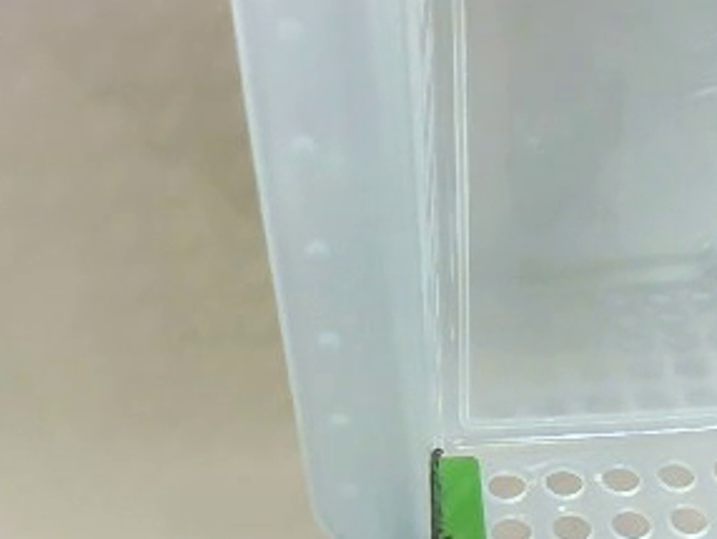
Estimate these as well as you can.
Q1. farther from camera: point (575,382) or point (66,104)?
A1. point (575,382)

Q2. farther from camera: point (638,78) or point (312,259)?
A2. point (638,78)

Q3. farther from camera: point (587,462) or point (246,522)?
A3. point (246,522)

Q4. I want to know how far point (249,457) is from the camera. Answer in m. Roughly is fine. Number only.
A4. 0.22

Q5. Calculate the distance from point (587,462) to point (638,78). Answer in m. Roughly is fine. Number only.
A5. 0.09

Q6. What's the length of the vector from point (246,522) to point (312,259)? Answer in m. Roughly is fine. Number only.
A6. 0.17

